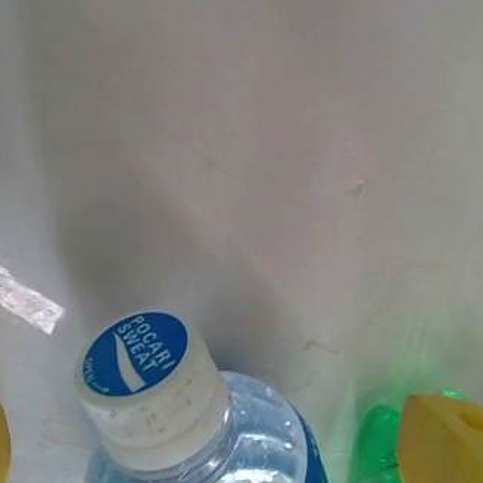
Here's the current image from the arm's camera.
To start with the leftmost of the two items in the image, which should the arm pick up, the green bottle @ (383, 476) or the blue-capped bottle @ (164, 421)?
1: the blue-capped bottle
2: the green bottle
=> 1
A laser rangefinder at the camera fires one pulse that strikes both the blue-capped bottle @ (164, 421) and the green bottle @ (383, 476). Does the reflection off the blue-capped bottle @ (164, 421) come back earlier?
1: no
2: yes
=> 2
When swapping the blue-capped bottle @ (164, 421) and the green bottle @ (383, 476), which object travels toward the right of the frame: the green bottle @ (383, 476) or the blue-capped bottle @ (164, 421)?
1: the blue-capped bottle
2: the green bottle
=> 1
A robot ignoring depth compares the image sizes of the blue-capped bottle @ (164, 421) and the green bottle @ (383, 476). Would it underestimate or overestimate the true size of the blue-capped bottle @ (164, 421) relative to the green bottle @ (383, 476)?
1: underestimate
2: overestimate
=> 2
